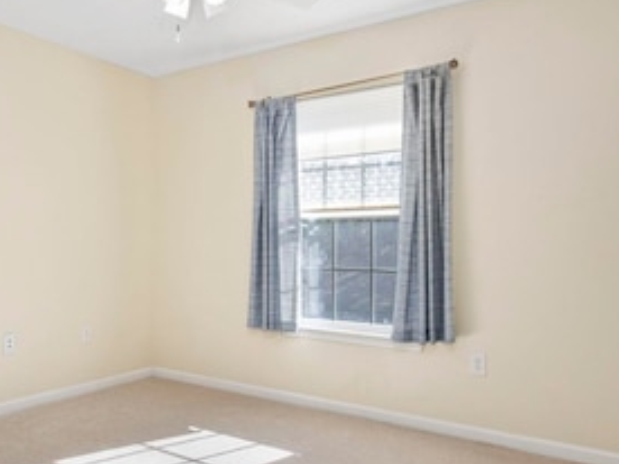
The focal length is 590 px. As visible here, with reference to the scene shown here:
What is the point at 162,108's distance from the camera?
16.2 feet

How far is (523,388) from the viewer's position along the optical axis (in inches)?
144

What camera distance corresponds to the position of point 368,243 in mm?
4228

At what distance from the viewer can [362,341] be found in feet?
13.4

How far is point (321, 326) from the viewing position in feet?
14.2

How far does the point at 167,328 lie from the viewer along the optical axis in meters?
4.87

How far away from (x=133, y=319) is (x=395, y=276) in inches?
84.8

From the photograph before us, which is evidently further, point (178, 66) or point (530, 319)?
point (178, 66)

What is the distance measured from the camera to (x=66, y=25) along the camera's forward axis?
3738 mm

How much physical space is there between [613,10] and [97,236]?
3453mm

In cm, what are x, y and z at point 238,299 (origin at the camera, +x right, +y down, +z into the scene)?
(-58, 52, 457)

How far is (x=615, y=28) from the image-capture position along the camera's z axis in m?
3.51

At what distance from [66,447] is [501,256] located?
2709 millimetres

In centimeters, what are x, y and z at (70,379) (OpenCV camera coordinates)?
(-179, 111, 413)

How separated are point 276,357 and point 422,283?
1227 mm

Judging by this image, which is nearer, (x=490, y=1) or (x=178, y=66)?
(x=490, y=1)

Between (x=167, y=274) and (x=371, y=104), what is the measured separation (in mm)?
2114

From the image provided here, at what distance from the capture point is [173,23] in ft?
12.7

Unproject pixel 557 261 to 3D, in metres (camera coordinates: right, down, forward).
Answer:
(1.26, 0.17, 3.60)

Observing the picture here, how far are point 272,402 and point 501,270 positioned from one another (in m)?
1.77
